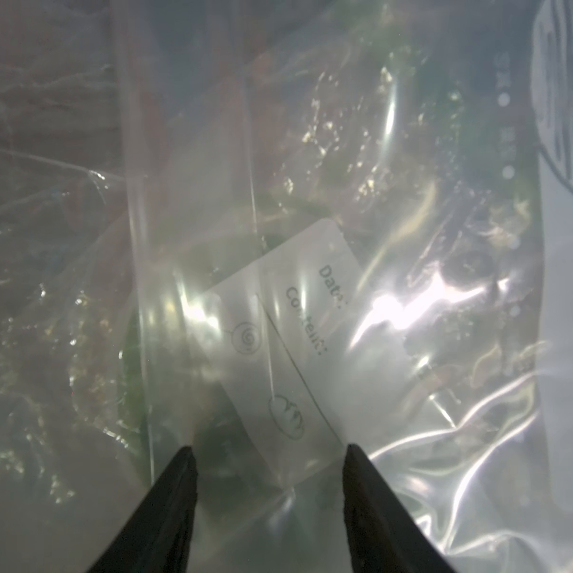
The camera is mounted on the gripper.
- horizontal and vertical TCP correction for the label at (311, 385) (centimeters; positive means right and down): [+1.3, -1.4]
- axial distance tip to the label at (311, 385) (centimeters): 1.5
